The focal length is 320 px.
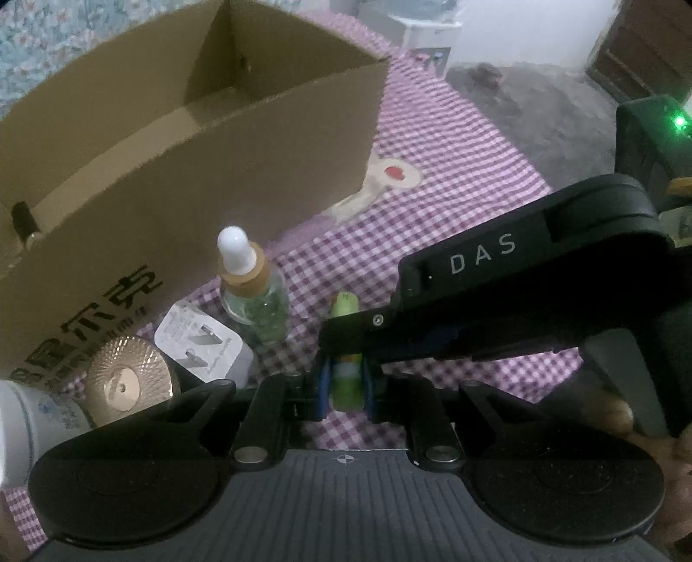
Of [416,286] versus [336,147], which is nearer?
[416,286]

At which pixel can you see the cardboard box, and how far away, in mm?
(181, 164), 112 mm

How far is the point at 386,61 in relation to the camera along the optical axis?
13.7cm

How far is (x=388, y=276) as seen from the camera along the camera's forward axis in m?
0.209

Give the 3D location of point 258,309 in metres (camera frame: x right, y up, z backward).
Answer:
(-0.039, -0.010, -0.136)

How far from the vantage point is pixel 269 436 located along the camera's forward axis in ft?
0.222

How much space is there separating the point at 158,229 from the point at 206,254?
0.042 meters

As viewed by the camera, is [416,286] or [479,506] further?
[416,286]

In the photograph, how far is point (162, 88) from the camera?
9.18 inches

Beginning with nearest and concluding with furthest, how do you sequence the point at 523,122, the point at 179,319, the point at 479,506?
the point at 479,506 < the point at 179,319 < the point at 523,122

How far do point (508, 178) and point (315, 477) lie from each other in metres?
0.293

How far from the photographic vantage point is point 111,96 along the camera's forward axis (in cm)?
19.9

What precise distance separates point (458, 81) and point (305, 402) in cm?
148.7

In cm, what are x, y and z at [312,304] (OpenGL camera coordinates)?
(-2.2, -1.1, -19.6)

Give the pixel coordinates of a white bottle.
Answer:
[26, 428]

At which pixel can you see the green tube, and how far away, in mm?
[347,392], 134 mm

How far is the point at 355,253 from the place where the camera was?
21.4 cm

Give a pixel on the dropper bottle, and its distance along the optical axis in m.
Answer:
(253, 298), 0.129 m

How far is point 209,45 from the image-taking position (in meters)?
0.226

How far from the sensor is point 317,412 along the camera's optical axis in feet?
0.334

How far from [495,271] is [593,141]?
174.9 centimetres
